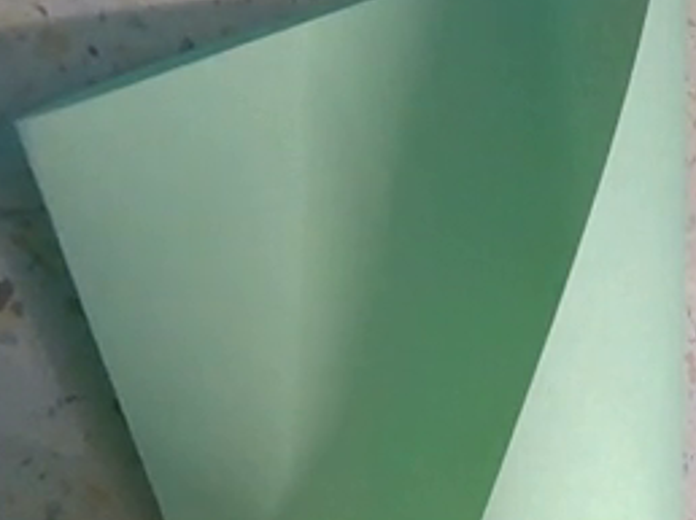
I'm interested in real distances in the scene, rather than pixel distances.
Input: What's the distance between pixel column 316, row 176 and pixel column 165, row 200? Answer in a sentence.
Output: It's about 1.5 cm.
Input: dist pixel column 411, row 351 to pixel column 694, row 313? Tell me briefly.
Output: About 5.1 cm, straight-line.
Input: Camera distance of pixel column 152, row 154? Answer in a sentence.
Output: It's roughly 8.9 cm from the lens.
